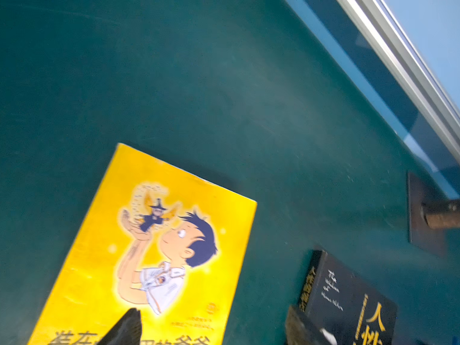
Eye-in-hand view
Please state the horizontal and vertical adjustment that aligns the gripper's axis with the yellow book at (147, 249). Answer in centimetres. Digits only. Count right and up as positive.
(-6.1, -4.4)
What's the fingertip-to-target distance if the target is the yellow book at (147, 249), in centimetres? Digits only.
10.8
